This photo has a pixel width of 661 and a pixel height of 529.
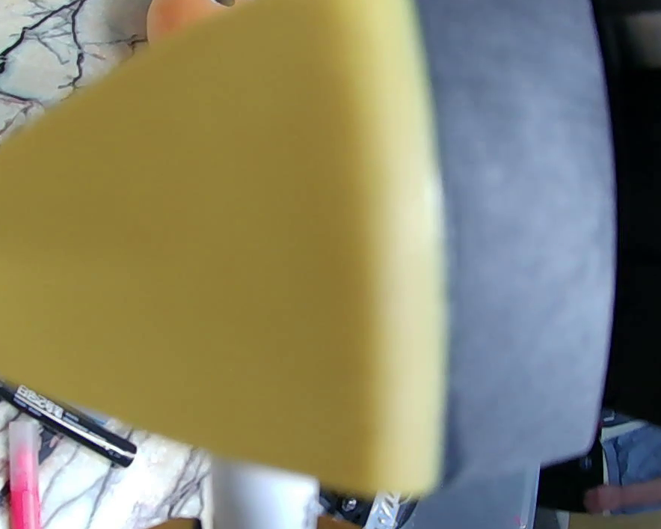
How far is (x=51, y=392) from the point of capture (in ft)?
0.107

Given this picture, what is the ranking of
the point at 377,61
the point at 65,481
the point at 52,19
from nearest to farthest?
the point at 377,61
the point at 65,481
the point at 52,19

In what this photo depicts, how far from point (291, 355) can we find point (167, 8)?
37.8 cm

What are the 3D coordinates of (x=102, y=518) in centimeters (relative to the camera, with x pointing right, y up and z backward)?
(-11.8, -13.7, -22.0)

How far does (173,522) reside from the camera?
78 millimetres

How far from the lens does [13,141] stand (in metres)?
0.028

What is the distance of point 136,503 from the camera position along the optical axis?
241mm

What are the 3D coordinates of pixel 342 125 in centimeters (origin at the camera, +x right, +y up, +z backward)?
(0.1, 0.7, -2.4)

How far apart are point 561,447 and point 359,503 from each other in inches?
14.68

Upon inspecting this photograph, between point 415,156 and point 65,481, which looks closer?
point 415,156

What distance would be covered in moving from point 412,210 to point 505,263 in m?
0.011

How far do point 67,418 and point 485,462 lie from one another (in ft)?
0.776

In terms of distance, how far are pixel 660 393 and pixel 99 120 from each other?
76mm

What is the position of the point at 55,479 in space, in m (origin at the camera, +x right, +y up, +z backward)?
(-0.138, -0.111, -0.209)

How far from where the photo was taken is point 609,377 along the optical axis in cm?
6.3

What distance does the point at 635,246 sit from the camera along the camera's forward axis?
60 millimetres

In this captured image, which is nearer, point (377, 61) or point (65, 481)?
point (377, 61)

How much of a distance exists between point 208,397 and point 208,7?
1.192ft

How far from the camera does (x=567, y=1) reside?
0.106 ft

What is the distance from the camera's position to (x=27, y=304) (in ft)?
0.100

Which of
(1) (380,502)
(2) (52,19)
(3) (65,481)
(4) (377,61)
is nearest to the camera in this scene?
(4) (377,61)

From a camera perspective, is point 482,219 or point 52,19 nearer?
point 482,219

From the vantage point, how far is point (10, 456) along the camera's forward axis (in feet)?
0.632
